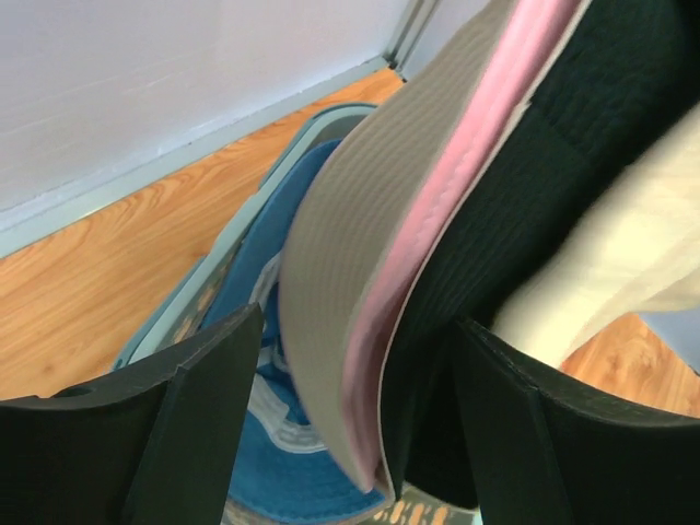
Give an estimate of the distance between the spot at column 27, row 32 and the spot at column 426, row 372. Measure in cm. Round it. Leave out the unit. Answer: 31
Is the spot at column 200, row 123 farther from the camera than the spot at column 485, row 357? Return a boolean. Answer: true
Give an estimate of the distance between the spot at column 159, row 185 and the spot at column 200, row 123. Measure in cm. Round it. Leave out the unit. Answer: 9
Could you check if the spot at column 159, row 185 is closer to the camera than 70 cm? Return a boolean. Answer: true
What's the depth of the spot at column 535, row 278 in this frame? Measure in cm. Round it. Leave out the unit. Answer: 13
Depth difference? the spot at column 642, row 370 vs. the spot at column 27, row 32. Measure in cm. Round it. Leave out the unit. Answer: 29
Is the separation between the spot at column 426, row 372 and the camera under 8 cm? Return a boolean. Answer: false
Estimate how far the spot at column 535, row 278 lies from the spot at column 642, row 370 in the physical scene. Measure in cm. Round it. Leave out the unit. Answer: 54
